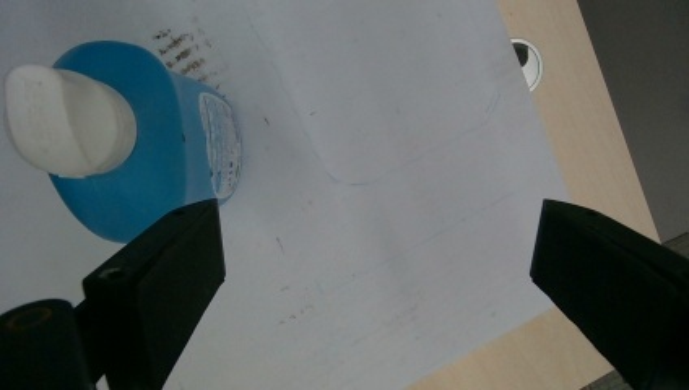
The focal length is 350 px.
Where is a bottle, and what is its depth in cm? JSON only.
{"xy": [117, 125], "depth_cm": 11.4}
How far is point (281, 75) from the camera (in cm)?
29.6
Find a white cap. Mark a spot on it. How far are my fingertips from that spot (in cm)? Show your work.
Where the fingertips would meet: at (371, 215), depth ≈ 11.2 cm
White cap: at (70, 116), depth ≈ 10.2 cm
Ahead = object depth - fingertip depth = 10.2 - 11.2 = -1.0 cm
Right of the fingertips ≈ -8.9 cm
Down from the fingertips ≈ -2.9 cm
Distance = sqrt(ahead^2 + right^2 + down^2) = sqrt((-1.0)^2 + (-8.9)^2 + (-2.9)^2) = 9.4 cm
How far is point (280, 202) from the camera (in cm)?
30.7
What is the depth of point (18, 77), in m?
0.096
